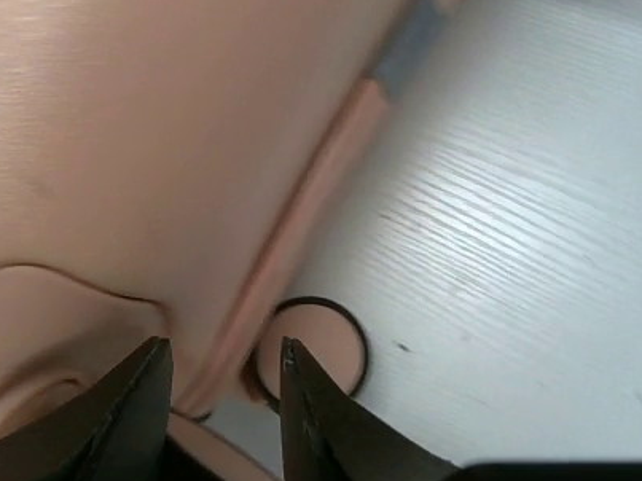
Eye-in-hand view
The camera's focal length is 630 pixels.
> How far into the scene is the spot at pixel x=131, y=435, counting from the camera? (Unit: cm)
9.7cm.
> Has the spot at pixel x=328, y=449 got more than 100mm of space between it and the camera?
No.
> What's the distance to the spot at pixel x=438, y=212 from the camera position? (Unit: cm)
32.1cm.
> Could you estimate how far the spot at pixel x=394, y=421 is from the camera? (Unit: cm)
31.3cm.
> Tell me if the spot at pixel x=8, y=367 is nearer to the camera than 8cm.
No.
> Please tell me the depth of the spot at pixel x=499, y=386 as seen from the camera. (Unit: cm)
30.9cm.
